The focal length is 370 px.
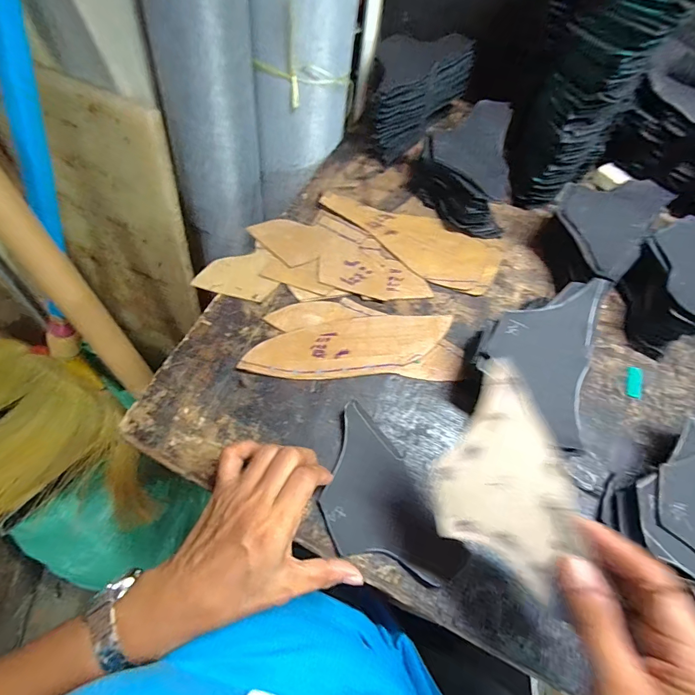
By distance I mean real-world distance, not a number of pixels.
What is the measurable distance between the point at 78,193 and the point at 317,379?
1.597 feet

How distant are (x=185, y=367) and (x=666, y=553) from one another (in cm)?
42.5

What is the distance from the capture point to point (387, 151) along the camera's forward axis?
1.570ft

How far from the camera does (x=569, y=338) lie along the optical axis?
310 mm

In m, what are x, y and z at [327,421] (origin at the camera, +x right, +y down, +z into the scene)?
(-0.019, 0.069, 0.340)

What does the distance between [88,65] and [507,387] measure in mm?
517

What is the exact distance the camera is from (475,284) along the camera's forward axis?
0.403 meters

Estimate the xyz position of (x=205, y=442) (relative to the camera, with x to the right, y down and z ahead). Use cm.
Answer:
(-12.6, 8.4, 32.7)

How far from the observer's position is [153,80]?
42.0cm

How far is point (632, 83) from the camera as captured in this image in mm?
350

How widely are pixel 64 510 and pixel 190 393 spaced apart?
0.517 m

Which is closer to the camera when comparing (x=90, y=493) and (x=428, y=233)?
(x=428, y=233)

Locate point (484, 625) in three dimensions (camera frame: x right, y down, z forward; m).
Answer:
(0.103, 0.209, 0.277)

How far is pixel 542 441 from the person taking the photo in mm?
221

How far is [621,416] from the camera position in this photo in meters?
0.350

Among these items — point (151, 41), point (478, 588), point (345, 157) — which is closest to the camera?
point (478, 588)

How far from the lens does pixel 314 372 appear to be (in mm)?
355

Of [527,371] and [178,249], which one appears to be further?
[178,249]

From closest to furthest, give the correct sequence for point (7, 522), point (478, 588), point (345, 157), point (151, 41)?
point (478, 588), point (151, 41), point (345, 157), point (7, 522)

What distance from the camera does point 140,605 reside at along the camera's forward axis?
233 millimetres

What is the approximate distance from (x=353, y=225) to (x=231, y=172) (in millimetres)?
182

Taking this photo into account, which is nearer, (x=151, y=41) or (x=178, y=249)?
(x=151, y=41)

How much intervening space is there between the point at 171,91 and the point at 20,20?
130 mm
